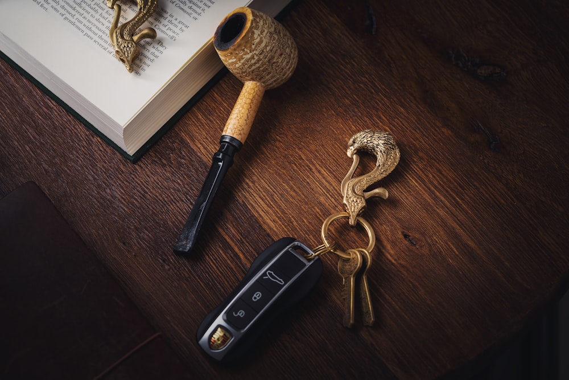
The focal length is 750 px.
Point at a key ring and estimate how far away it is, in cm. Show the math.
Pixel: (333, 243)
Edges: (321, 233), (375, 234)
Apparent size = sqrt((375 - 321)^2 + (234 - 233)^2) = 54 px
Actual size ≈ 3.3 cm
Depth = focal length * actual size / apparent size = 750 * 3.3 / 54 = 45.8 cm
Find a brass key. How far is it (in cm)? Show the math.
Pixel: (349, 284)
Edges: (347, 326), (350, 249)
Apparent size = sqrt((350 - 347)^2 + (326 - 249)^2) = 77 px
Actual size ≈ 4.6 cm
Depth = focal length * actual size / apparent size = 750 * 4.6 / 77 = 44.8 cm
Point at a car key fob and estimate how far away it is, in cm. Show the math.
Pixel: (259, 299)
Edges: (207, 352), (308, 249)
Apparent size = sqrt((308 - 207)^2 + (352 - 249)^2) = 144 px
Actual size ≈ 8.4 cm
Depth = focal length * actual size / apparent size = 750 * 8.4 / 144 = 43.8 cm
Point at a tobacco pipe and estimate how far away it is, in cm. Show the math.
Pixel: (257, 73)
Edges: (187, 253), (267, 17)
Apparent size = sqrt((267 - 187)^2 + (253 - 17)^2) = 249 px
Actual size ≈ 15.2 cm
Depth = focal length * actual size / apparent size = 750 * 15.2 / 249 = 45.8 cm
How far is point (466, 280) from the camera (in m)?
0.457
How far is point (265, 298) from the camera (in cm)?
43.2
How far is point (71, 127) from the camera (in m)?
0.483
